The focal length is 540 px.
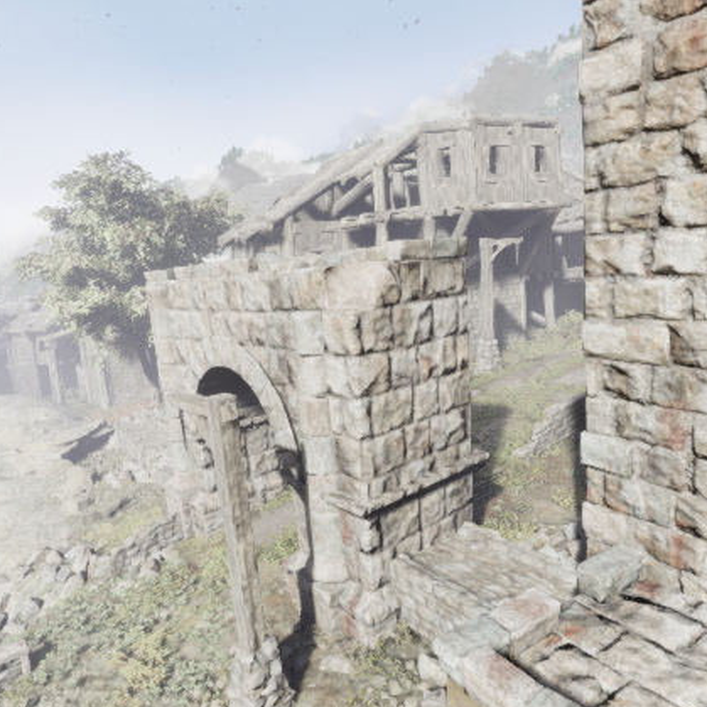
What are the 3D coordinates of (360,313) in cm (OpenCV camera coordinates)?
(7, -55, 763)

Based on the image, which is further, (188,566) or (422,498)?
(188,566)

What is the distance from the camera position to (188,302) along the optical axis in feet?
37.3

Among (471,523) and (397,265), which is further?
(471,523)

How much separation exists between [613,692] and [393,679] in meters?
4.50

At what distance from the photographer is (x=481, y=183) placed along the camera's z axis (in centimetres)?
1953

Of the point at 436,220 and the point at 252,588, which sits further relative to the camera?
the point at 436,220

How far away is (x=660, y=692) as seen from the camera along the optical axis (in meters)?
3.71

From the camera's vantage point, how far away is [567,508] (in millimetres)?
10734

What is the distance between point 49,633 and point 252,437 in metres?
6.05

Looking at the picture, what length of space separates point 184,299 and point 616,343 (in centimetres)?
890

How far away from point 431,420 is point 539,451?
5331 mm

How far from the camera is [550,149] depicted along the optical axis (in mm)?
21304

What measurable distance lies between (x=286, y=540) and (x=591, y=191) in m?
9.30

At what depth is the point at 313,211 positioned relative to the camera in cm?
2634

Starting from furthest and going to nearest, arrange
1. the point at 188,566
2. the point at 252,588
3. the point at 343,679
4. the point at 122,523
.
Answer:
the point at 122,523 > the point at 188,566 > the point at 343,679 > the point at 252,588

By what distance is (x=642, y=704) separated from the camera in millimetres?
3615

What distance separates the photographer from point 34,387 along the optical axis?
4489 centimetres

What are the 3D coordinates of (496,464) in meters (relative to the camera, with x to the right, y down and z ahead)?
(3.28, 2.62, 12.65)

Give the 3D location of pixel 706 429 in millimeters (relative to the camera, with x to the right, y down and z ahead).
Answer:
(2742, 611, 4412)

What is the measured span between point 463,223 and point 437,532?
43.4 feet

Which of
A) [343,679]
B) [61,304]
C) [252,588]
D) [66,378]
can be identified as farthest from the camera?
[66,378]

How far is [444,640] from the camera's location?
3.92 meters
